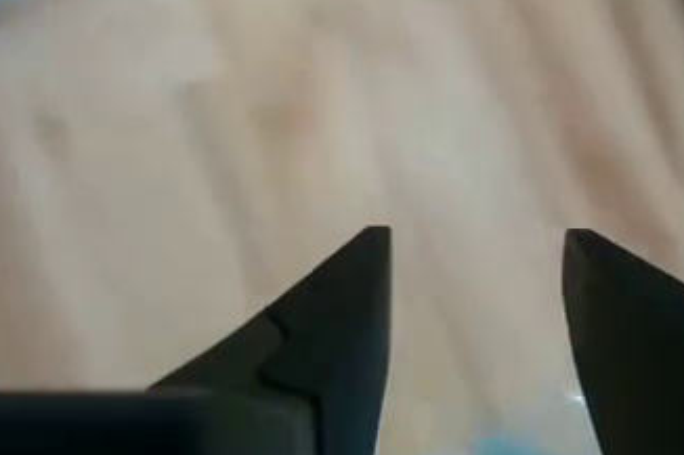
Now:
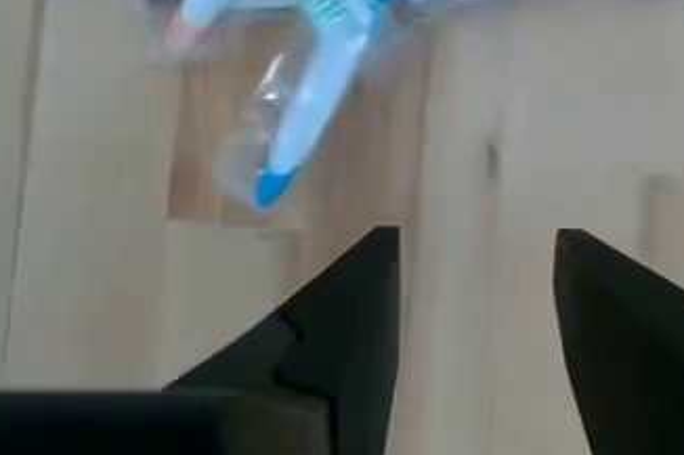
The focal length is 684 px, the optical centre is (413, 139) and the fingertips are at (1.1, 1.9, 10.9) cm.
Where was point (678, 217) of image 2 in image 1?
[218, 105]
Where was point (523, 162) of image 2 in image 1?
[76, 116]
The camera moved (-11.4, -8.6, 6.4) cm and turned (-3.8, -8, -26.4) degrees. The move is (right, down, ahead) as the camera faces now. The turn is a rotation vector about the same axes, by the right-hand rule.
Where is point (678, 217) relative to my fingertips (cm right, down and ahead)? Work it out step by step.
Match in image 1: (218, 105)
Lens distortion: small
Corrected for the turn = (218, 105) rotated by (3.8, 8, 26.4) degrees = (358, 2)
Parallax in x = 358 - 678 = -320 px
Pixels from centre = 358 - 413 = -55 px
Depth = (focal length · move right - pixels from centre · move ahead) / parallax = (684 · (-11.4) - (-55) · 6.4) / (-320) = (-7797.6 - (-352)) / (-320) = -7445.6 / (-320) = 23.3 cm
Right of the camera = (x - centre x) · depth / focal length = (678 - 413) · 23.3 / 684 = 9.0 cm
Down from the camera = (y - centre y) · depth / focal length = (217 - 139) · 23.3 / 684 = 2.7 cm
Offset = (right, down, depth) - fingertips = (9.0, 2.7, 23.3) - (1.1, 1.9, 10.9) = (7.9, 0.8, 12.4) cm
Between the fingers? no
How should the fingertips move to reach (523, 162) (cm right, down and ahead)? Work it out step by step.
Match in image 1: (76, 116)
Lens distortion: small
Corrected for the turn = (76, 116) rotated by (3.8, 8, 26.4) degrees = (234, -46)
Parallax in x = 234 - 523 = -289 px
Pixels from centre = 234 - 413 = -179 px
Depth = (focal length · move right - pixels from centre · move ahead) / parallax = (684 · (-11.4) - (-179) · 6.4) / (-289) = (-7797.6 - (-1145.6)) / (-289) = -6652 / (-289) = 23.0 cm
Right of the camera = (x - centre x) · depth / focal length = (523 - 413) · 23.0 / 684 = 3.7 cm
Down from the camera = (y - centre y) · depth / focal length = (162 - 139) · 23.0 / 684 = 0.8 cm
Offset = (right, down, depth) - fingertips = (3.7, 0.8, 23.0) - (1.1, 1.9, 10.9) = (2.6, -1.1, 12.1) cm
Between the fingers? no
